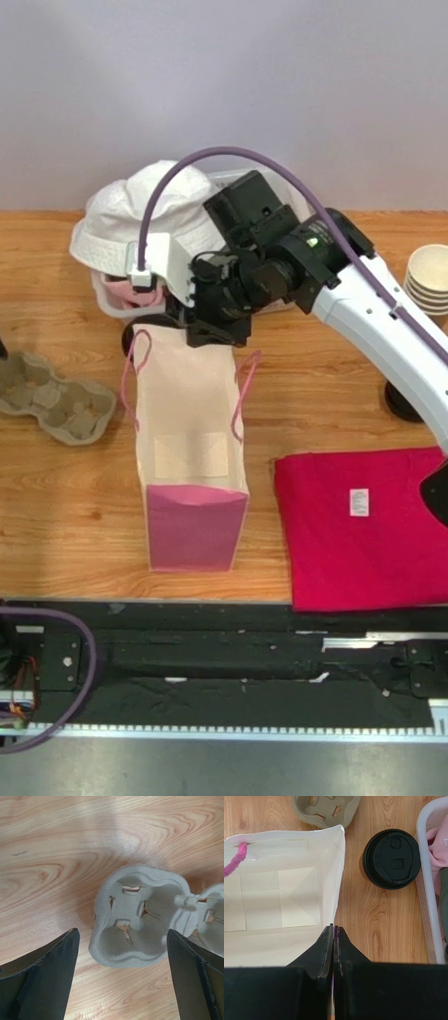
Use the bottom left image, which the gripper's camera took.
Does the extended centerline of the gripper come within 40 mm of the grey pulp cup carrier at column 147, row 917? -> No.
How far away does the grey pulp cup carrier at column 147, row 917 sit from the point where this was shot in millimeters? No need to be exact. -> 241 mm.
